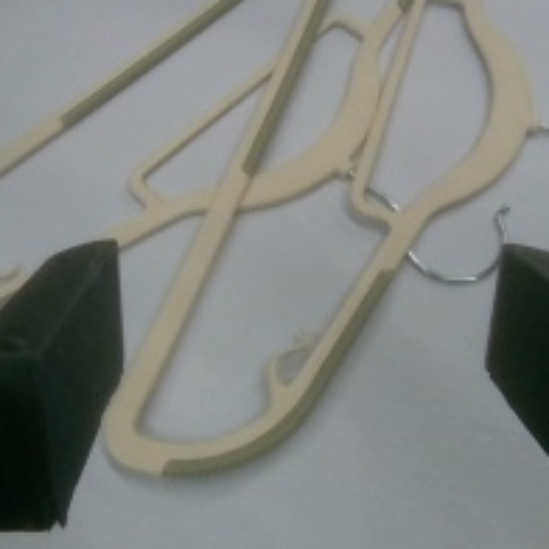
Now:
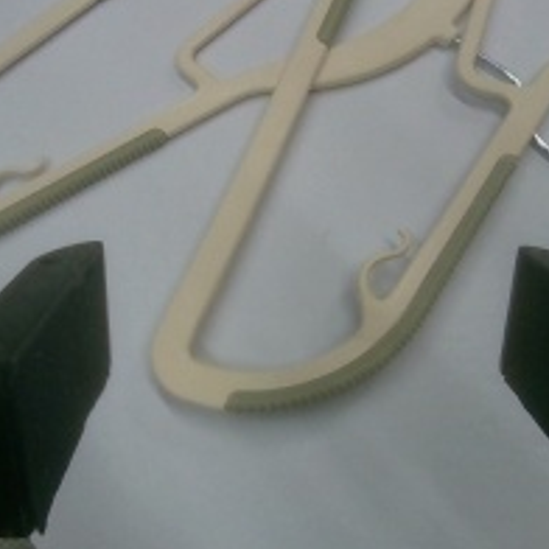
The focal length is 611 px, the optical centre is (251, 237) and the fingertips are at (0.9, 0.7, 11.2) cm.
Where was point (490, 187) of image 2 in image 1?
[372, 294]
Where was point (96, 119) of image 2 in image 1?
[61, 231]
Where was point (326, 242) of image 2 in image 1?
[245, 337]
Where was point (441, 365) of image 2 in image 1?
[331, 438]
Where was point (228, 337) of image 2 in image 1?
[165, 416]
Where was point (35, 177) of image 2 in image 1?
[9, 281]
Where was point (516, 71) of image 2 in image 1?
[396, 199]
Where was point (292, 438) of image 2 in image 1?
[215, 498]
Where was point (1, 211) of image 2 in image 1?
out of view
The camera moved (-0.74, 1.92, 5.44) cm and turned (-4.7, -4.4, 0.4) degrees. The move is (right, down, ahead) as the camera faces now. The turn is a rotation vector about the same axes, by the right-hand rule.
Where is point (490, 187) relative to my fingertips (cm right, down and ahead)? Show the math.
Same point in image 1: (372, 294)
Lens distortion: small
Without the rotation = (372, 294) rotated by (4.7, 4.4, -0.4) degrees = (421, 243)
Parallax in x = 421 - 490 = -69 px
Pixels from centre = 421 - 251 = 170 px
Depth = (focal length · move right - pixels from centre · move ahead) / parallax = (611 · (-0.74) - 170 · 5.44) / (-69) = (-452.14 - 924.8) / (-69) = -1376.94 / (-69) = 20.0 cm
Right of the camera = (x - centre x) · depth / focal length = (490 - 251) · 20.0 / 611 = 7.8 cm
Down from the camera = (y - centre y) · depth / focal length = (187 - 237) · 20.0 / 611 = -1.6 cm
Offset = (right, down, depth) - fingertips = (7.8, -1.6, 20.0) - (0.9, 0.7, 11.2) = (6.9, -2.3, 8.8) cm
Would closing now pinch that exact spot? no
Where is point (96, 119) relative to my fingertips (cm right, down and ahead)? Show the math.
Same point in image 1: (61, 231)
Lens distortion: small
Without the rotation = (61, 231) rotated by (4.7, 4.4, -0.4) degrees = (111, 182)
Parallax in y = 182 - 119 = 63 px
Pixels from centre = 182 - 237 = -55 px
Depth = (focal length · move down - pixels from centre · move ahead) / parallax = (611 · 1.92 - (-55) · 5.44) / 63 = (1173.12 - (-299.2)) / 63 = 1472.32 / 63 = 23.4 cm
Right of the camera = (x - centre x) · depth / focal length = (96 - 251) · 23.4 / 611 = -5.9 cm
Down from the camera = (y - centre y) · depth / focal length = (119 - 237) · 23.4 / 611 = -4.5 cm
Offset = (right, down, depth) - fingertips = (-5.9, -4.5, 23.4) - (0.9, 0.7, 11.2) = (-6.8, -5.2, 12.2) cm
Would closing now pinch that exact spot? no
